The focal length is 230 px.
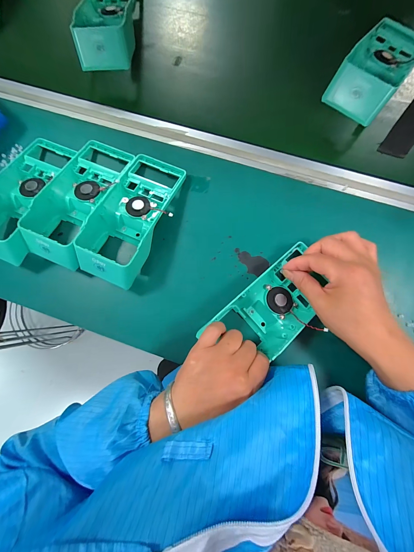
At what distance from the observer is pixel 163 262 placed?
0.333m

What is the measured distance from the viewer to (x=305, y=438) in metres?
0.193

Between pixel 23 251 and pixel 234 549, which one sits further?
pixel 23 251

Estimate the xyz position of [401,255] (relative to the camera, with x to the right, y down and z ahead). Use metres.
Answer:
(0.260, -0.028, 0.308)

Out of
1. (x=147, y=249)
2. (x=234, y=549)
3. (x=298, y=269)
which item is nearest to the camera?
(x=234, y=549)

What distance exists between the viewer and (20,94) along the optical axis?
36.9 centimetres

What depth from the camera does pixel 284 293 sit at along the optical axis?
0.301 meters

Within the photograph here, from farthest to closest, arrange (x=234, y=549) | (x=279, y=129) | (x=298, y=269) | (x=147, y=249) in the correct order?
1. (x=279, y=129)
2. (x=147, y=249)
3. (x=298, y=269)
4. (x=234, y=549)

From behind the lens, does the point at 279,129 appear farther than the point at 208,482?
Yes

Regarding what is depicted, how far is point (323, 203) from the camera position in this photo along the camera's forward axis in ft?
1.078

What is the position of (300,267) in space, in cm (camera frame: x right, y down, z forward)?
(10.7, -0.9, 26.4)

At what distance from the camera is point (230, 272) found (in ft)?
1.069

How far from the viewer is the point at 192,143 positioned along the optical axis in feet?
1.173

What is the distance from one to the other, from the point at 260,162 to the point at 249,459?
1.173 ft

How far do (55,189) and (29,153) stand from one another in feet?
0.290

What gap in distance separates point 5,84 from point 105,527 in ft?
1.917

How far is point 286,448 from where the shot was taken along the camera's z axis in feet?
0.626

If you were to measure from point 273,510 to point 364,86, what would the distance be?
475 mm

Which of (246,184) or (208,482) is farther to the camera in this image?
(246,184)

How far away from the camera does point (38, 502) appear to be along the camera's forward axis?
0.694ft

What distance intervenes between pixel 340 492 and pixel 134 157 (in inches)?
17.16

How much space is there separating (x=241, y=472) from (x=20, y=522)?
0.201m

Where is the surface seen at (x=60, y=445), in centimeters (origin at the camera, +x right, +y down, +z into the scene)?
(-15.1, 17.5, 23.8)
